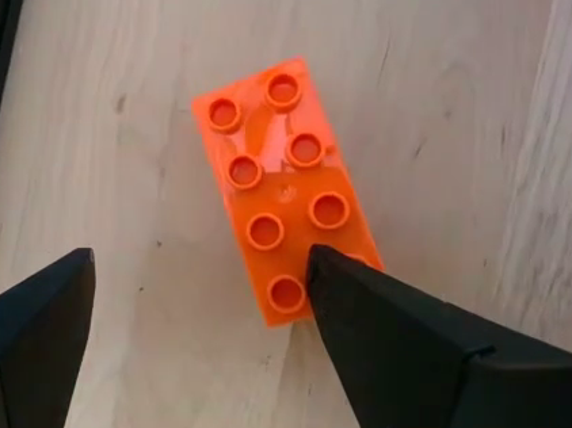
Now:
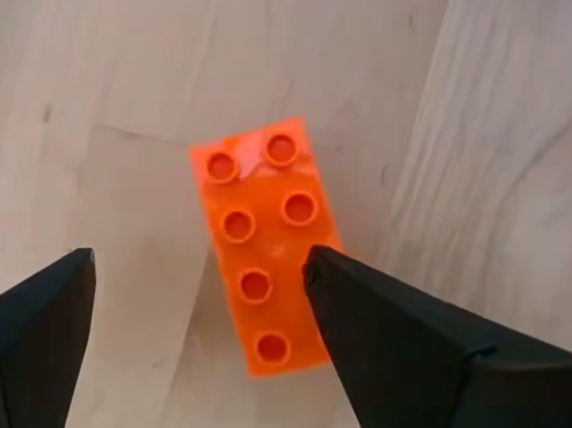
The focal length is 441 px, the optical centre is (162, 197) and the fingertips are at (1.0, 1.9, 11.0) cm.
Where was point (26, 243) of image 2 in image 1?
[108, 240]
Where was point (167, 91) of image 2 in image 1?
[249, 65]
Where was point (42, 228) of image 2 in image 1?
[124, 223]
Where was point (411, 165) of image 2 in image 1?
[536, 126]
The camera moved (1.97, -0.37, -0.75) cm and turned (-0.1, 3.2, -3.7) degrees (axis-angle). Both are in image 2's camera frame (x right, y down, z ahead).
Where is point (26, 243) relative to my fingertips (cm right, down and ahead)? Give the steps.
Same point in image 1: (108, 240)
Lens distortion: small
With the camera's turn undone = (108, 240) rotated by (0.1, -3.2, 3.7) degrees = (80, 235)
Disparity in x = 80 - 26 = 54 px
Pixels from centre = 80 - 162 = -82 px
Depth = (focal length · move right - pixels from centre · move ahead) / disparity = (441 · 1.97 - (-82) · (-0.75)) / 54 = (868.77 - 61.5) / 54 = 807.27 / 54 = 14.9 cm
Right of the camera = (x - centre x) · depth / focal length = (26 - 162) · 14.9 / 441 = -4.6 cm
Down from the camera = (y - centre y) · depth / focal length = (243 - 197) · 14.9 / 441 = 1.6 cm
Offset = (right, down, depth) - fingertips = (-4.6, 1.6, 14.9) - (1.0, 1.9, 11.0) = (-5.6, -0.3, 3.9) cm
Would closing now pinch that exact spot? no
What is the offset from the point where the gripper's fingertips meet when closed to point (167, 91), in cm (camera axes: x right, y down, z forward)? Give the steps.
Same point in image 1: (249, 65)
Lens distortion: small
With the camera's turn undone = (249, 65) rotated by (0.1, -3.2, 3.7) degrees = (232, 71)
Disparity in x = 232 - 167 = 65 px
Pixels from centre = 232 - 162 = 70 px
Depth = (focal length · move right - pixels from centre · move ahead) / disparity = (441 · 1.97 - 70 · (-0.75)) / 65 = (868.77 - (-52.5)) / 65 = 921.27 / 65 = 14.2 cm
Right of the camera = (x - centre x) · depth / focal length = (167 - 162) · 14.2 / 441 = 0.2 cm
Down from the camera = (y - centre y) · depth / focal length = (91 - 197) · 14.2 / 441 = -3.4 cm
Offset = (right, down, depth) - fingertips = (0.2, -3.4, 14.2) - (1.0, 1.9, 11.0) = (-0.8, -5.3, 3.2) cm
Would closing now pinch that exact spot? no
